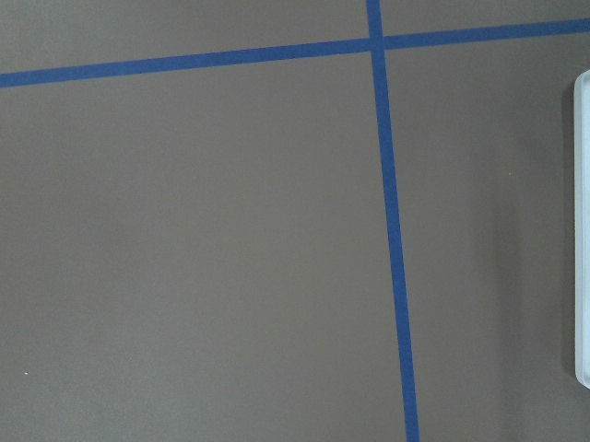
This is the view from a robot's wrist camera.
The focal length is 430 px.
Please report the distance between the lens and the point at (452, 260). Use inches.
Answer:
Depth: 13.0 in.
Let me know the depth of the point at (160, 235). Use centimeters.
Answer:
It's about 32.4 cm away.
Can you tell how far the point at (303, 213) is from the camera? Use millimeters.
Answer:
Somewhere near 325 mm.
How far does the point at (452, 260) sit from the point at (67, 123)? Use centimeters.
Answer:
I get 30.7 cm.
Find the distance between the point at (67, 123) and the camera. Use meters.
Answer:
Around 0.318 m.
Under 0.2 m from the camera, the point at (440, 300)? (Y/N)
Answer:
N
